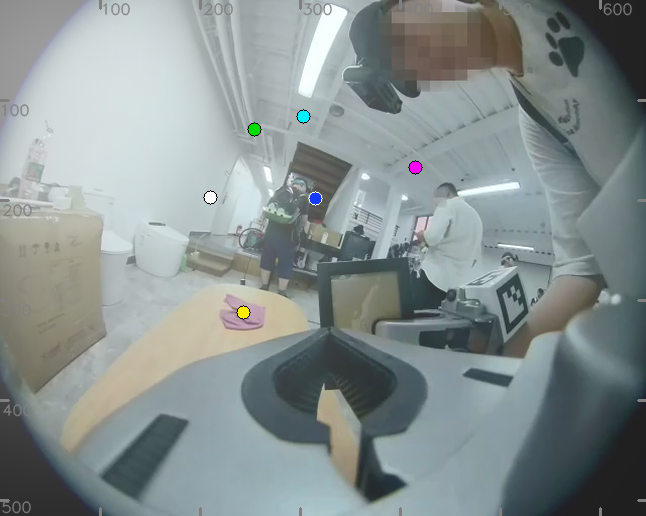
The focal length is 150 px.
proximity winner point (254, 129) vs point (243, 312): Point (243, 312)
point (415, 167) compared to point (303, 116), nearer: Point (303, 116)
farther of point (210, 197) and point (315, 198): Point (315, 198)
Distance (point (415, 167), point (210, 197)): 405 centimeters
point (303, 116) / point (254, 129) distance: 96 centimeters
